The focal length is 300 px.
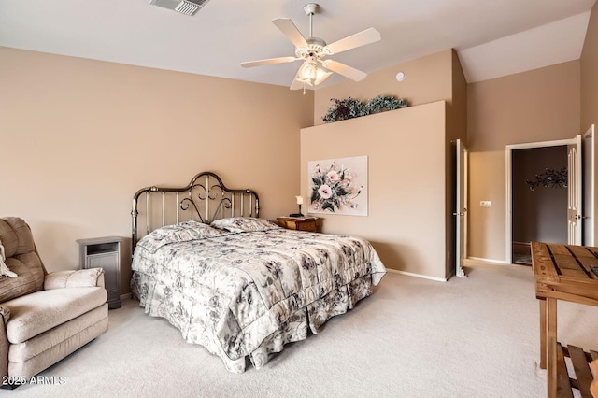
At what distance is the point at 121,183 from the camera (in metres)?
3.88

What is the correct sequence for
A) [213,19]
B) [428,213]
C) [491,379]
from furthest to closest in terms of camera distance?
[428,213]
[213,19]
[491,379]

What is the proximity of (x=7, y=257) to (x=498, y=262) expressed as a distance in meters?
6.73

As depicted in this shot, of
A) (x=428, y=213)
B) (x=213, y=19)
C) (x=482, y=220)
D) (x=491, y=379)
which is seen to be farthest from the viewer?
(x=482, y=220)

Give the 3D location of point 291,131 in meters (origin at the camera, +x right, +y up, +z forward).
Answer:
(-0.13, 1.28, 5.76)

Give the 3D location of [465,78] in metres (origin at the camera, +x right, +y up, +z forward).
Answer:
(3.00, 2.18, 5.48)

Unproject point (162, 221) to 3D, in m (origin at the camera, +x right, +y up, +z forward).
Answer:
(-1.89, -0.32, 4.20)

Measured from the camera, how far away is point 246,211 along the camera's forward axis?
16.6 ft

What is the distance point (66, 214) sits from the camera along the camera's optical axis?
3551mm

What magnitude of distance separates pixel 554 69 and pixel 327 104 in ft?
12.1

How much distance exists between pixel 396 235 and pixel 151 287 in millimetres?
3505

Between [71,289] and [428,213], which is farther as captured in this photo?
[428,213]

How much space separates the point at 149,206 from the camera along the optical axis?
13.4ft

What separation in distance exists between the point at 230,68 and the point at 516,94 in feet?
15.7

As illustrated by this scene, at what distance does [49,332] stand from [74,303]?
25 cm

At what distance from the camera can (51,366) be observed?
2328mm

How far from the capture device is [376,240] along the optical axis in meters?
5.05

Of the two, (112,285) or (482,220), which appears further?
(482,220)

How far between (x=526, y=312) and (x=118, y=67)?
18.3 feet

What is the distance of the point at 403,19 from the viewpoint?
3494 mm

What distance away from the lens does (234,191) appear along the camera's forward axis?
4.88m

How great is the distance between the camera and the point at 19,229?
2.81 metres

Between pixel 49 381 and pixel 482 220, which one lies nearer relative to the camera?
pixel 49 381
